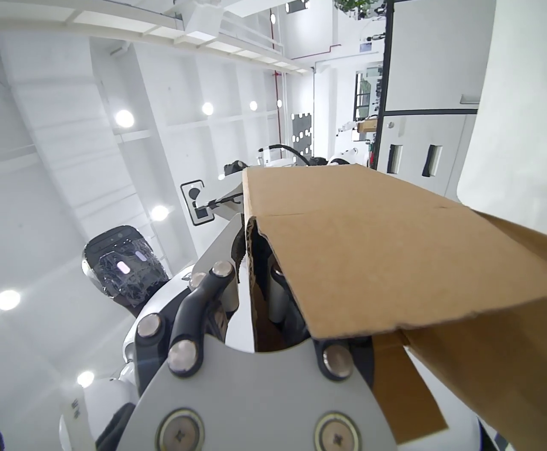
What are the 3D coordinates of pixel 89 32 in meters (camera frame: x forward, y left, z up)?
(2.705, 2.614, 2.770)

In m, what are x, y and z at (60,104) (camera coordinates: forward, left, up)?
(2.614, 2.854, 1.595)

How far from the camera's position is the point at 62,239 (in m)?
2.864

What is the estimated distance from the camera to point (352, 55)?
541.8 centimetres

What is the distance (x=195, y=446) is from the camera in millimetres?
42

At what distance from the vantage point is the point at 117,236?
21.40 inches

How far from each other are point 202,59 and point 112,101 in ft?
6.815

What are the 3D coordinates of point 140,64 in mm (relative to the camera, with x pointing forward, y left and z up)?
(3363, 2187, 2669)

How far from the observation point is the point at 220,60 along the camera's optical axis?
15.003 feet

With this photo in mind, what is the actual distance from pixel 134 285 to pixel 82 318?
397.5 cm

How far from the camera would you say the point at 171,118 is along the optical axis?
3905 mm

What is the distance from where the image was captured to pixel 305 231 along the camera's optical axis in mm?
90

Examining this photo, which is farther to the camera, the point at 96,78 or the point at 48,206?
the point at 96,78

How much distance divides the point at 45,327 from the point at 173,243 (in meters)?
2.253

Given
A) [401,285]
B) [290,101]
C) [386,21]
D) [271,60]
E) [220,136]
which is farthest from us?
[290,101]

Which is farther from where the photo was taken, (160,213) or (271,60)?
(271,60)

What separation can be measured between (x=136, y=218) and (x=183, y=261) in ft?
4.355

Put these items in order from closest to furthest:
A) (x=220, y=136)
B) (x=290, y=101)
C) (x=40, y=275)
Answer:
(x=40, y=275) → (x=220, y=136) → (x=290, y=101)

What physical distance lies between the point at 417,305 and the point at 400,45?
97.0 cm

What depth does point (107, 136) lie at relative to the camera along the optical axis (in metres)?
3.145

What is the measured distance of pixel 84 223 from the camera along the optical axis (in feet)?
9.853

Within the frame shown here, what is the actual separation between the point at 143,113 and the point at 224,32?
8.641 feet

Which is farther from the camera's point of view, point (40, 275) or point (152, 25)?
point (152, 25)
